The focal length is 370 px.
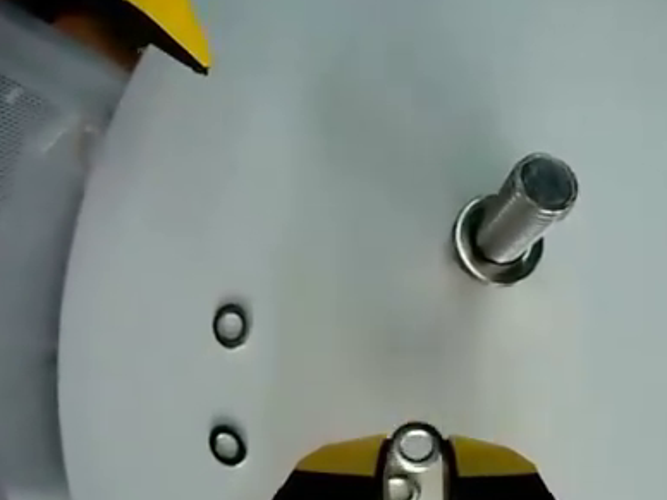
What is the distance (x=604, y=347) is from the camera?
12.1 cm

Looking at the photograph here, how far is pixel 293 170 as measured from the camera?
168mm

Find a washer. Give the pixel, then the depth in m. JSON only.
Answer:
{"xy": [418, 447], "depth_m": 0.114}

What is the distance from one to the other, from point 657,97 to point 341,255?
22.2 cm

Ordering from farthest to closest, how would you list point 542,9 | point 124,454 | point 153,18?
point 542,9 > point 124,454 > point 153,18

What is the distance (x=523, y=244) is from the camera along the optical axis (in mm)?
105

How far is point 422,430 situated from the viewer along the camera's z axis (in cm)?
11.4

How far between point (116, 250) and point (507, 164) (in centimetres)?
20.6

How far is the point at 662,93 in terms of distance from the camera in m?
0.148

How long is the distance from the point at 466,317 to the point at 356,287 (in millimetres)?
46

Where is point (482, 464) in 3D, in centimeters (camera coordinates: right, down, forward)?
(3.6, 5.6, 7.6)

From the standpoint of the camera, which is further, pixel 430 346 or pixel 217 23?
pixel 217 23

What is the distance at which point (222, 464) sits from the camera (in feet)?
0.452

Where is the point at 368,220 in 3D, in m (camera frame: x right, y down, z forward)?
(0.015, -0.012, 0.154)

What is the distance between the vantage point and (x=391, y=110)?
0.552ft

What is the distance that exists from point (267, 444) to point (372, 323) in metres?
0.069

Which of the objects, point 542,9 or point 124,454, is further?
point 542,9

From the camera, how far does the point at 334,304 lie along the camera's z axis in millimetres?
147
